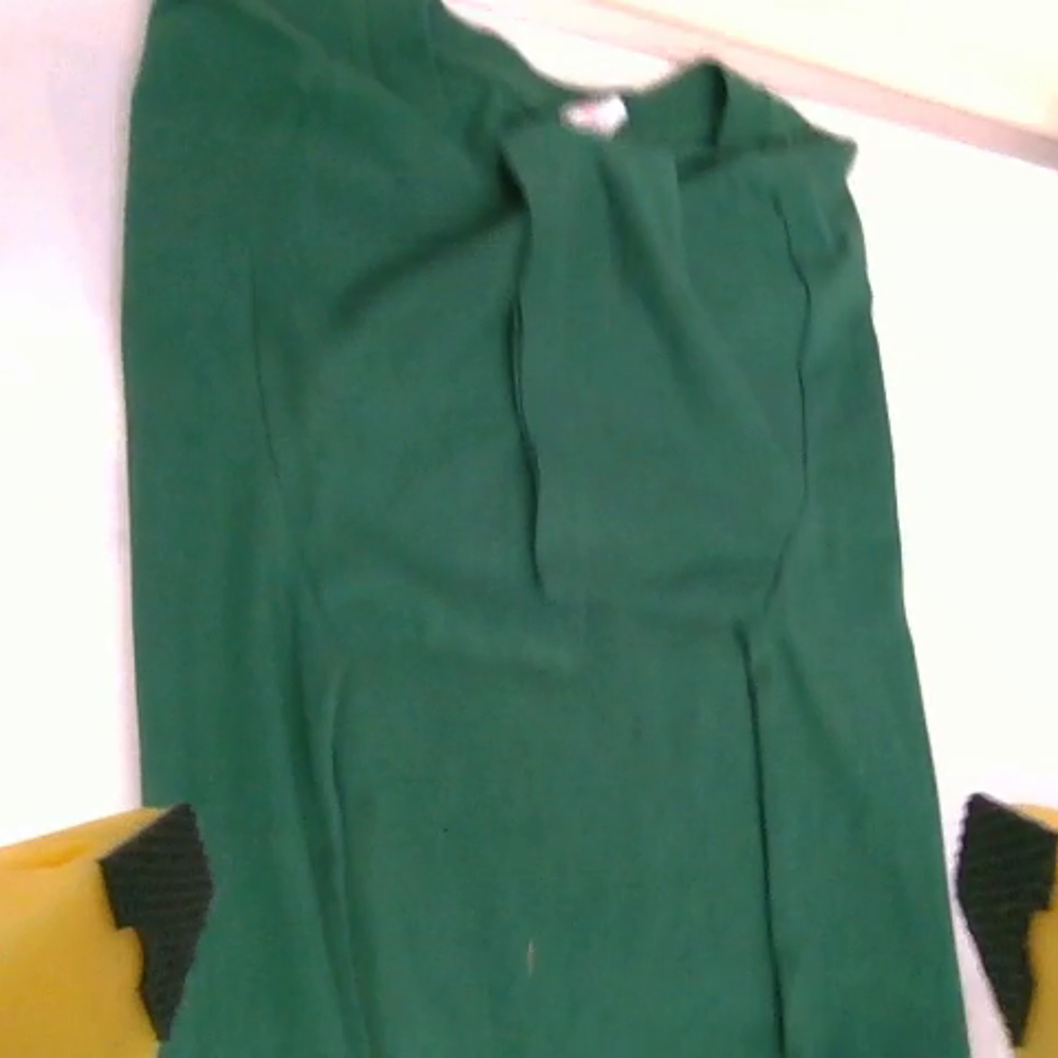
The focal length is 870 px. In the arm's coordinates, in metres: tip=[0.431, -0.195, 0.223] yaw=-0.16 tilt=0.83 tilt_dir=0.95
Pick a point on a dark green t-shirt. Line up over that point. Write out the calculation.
Dark green t-shirt: at (530, 688)
Spot straight below the gripper: (297, 798)
Offset right in the image: about 0.078 m
Offset up in the image: about 0.036 m
Image right, in the arm's axes = (cos(yaw), sin(yaw)) = (cos(-0.16), sin(-0.16)) = (0.987, -0.159)
Image up, in the arm's axes = (-sin(yaw), cos(yaw)) = (0.159, 0.987)
Move = offset right * image right + offset up * image up = 0.078 * (0.987, -0.159) + 0.036 * (0.159, 0.987) = (0.083, 0.023) m
New position = tip + move = (0.431, -0.195) + (0.083, 0.023) = (0.514, -0.172) m
Length of the move = sqrt(0.083^2 + 0.023^2) = 0.086 m
Lined up to begin with (within 0.02 m)? 0.086 >= 0.02, so no
